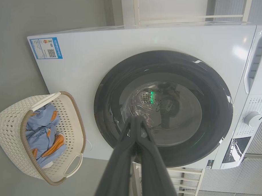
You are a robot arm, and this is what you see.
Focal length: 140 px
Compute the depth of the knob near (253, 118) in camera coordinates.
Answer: 457 mm
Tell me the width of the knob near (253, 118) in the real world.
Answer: 54 mm
